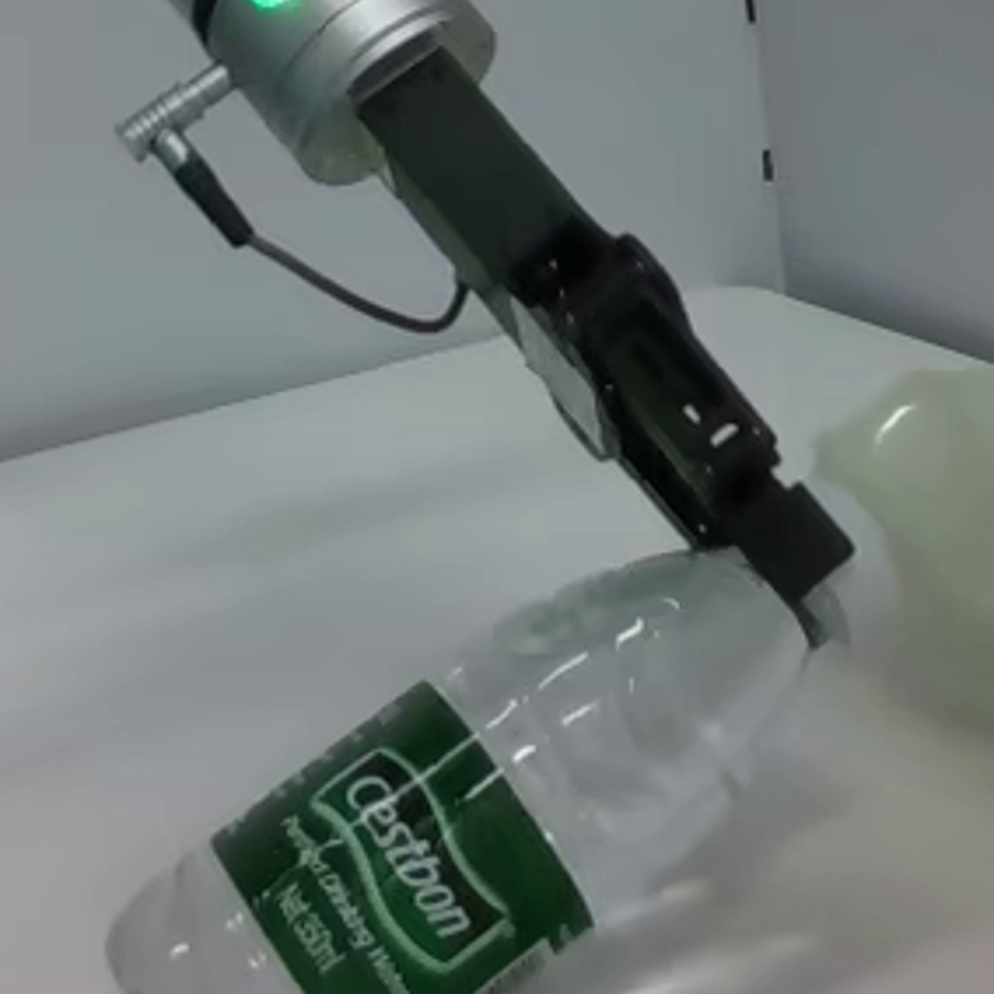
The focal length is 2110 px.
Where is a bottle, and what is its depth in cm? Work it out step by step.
Position in the image: (526, 792)
Opposite edges: (391, 707), (567, 942)
Span in pixels = √((567 - 391)² + (942 - 707)²) = 294 px
Actual span ≈ 5.8 cm
Depth = focal length · actual span / span in pixels = 2110 · 5.8 / 294 = 41.6 cm
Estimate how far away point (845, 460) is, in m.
0.623
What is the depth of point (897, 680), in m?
0.593
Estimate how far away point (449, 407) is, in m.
0.913
